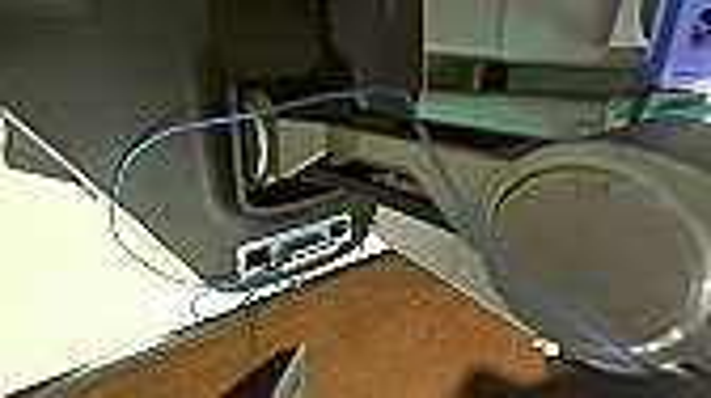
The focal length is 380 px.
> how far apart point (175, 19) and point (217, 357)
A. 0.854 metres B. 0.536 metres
A. 0.854 metres
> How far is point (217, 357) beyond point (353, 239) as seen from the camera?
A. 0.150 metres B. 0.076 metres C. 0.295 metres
C. 0.295 metres
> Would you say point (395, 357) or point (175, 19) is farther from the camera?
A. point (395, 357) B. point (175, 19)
A. point (395, 357)
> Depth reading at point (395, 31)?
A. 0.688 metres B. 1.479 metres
A. 0.688 metres
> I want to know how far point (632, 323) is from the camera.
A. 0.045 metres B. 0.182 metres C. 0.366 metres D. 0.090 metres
B. 0.182 metres
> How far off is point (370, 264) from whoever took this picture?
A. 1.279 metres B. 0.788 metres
A. 1.279 metres
